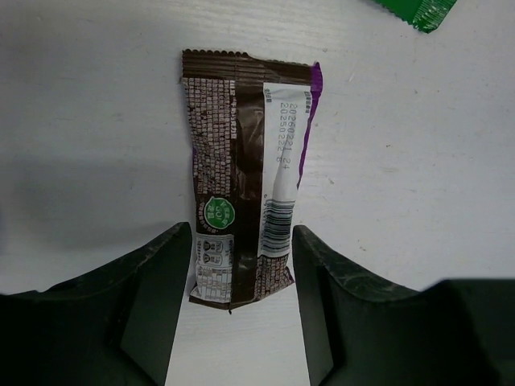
Operator: gripper pushed 2 centimeters where it points... still short of the purple glossy snack packet at [253, 106]? Answer yes or no.
Robot: Yes.
Operator: What side-to-side motion aligns the claw with the purple glossy snack packet at [253, 106] in centimetres? Just the number. Use signs: + is right.
Robot: +0.6
